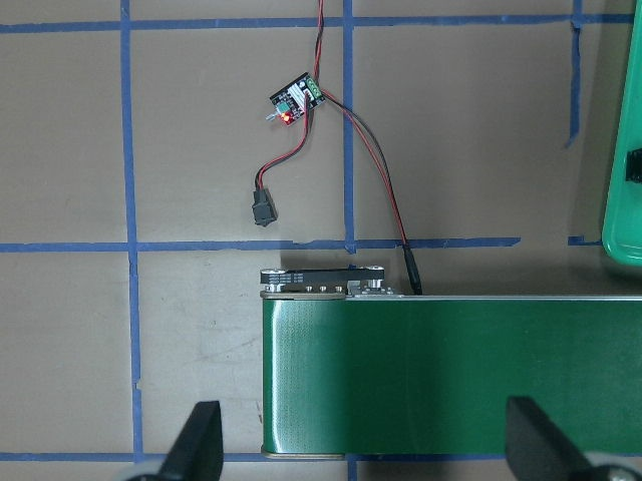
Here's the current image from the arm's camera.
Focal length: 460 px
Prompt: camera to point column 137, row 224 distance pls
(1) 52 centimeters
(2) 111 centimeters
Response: (1)

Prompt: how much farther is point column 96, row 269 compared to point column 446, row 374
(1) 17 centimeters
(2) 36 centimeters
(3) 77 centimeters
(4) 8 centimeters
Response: (4)

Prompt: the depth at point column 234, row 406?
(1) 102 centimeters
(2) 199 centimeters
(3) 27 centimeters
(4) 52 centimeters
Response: (4)

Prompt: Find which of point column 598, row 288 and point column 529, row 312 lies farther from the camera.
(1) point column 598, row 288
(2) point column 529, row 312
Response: (1)

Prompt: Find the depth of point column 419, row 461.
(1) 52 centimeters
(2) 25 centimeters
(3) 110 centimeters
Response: (1)

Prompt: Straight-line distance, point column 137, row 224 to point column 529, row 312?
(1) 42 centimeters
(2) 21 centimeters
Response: (1)

